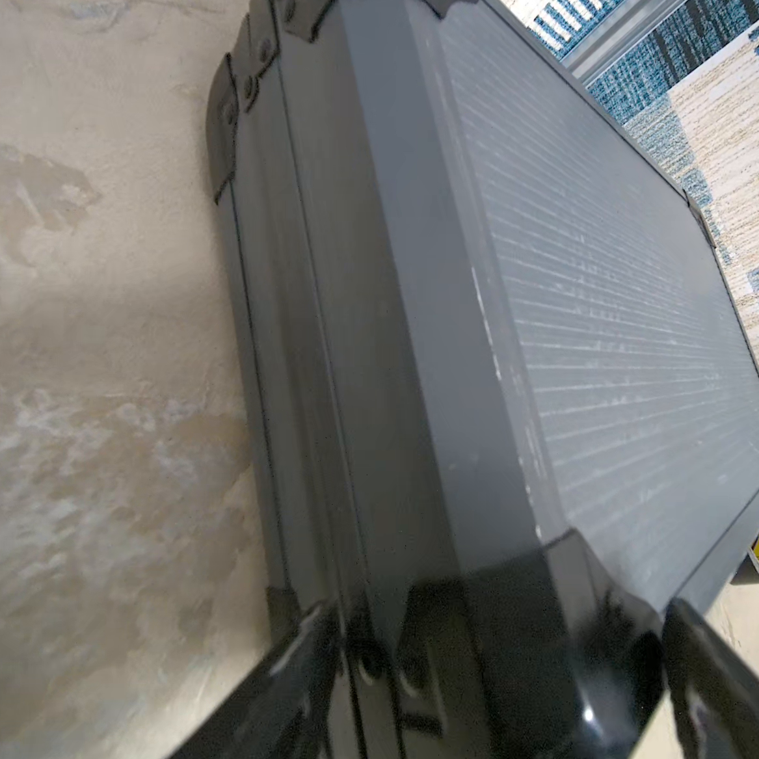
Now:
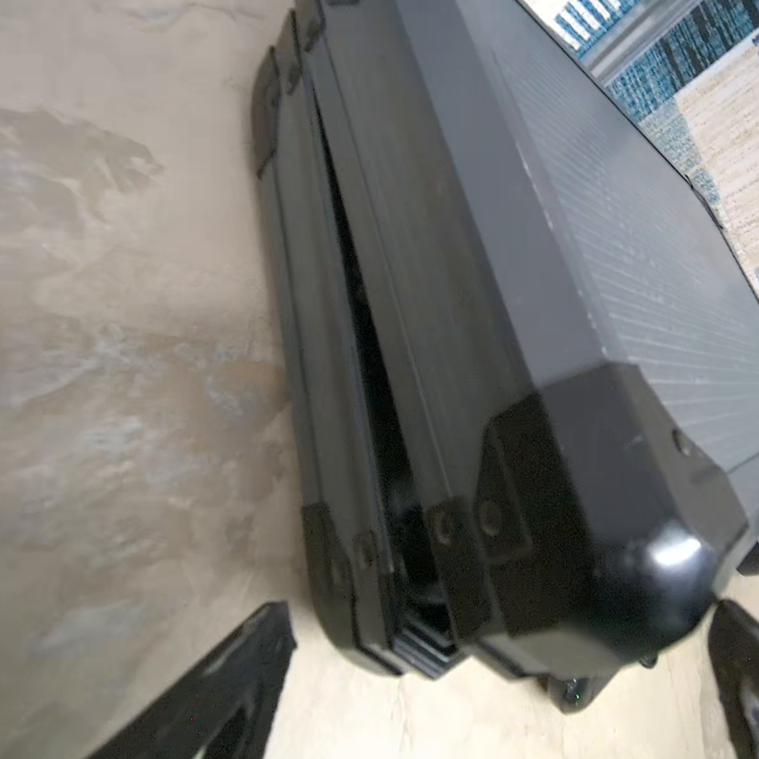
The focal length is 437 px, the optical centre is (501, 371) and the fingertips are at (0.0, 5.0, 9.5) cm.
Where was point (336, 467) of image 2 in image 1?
[302, 544]
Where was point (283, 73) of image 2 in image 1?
[240, 88]
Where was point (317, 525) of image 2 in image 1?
[283, 608]
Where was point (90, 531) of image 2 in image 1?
[9, 647]
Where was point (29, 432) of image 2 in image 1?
out of view
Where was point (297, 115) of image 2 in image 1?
[255, 139]
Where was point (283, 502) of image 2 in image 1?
[247, 577]
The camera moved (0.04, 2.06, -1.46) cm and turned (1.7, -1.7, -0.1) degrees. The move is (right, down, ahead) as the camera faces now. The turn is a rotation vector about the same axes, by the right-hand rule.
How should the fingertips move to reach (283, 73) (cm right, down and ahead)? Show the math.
In image 1: (240, 88)
Lens distortion: small, but non-square pixels can throw off triangulation
Depth by eye ≈ 16.1 cm
Right of the camera ≈ -8.0 cm
Down from the camera ≈ -10.3 cm
From the fingertips = (right, down, depth) − fingertips = (-8.0, -10.3, 16.1) − (0.0, 5.0, 9.5) = (-8.0, -15.3, 6.6) cm
Between the fingers? no
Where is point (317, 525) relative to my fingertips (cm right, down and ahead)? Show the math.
In image 1: (283, 608)
Lens distortion: small
Without the rotation = (283, 608) rotated by (-1.7, 1.7, 0.1) degrees = (295, 621)
Parallax in y = 621 − 525 = 96 px
Pixels from centre = 621 − 371 = 250 px
Depth = (focal length × move down − pixels from centre × move ahead) / parallax = (437 × 2.06 − 250 × (-1.46)) / 96 = (900.22 − (-365)) / 96 = 1265.22 / 96 = 13.2 cm
Right of the camera ≈ -5.5 cm
Down from the camera ≈ 4.3 cm
From the fingertips = (right, down, depth) − fingertips = (-5.5, 4.3, 13.2) − (0.0, 5.0, 9.5) = (-5.5, -0.7, 3.7) cm
Between the fingers? no
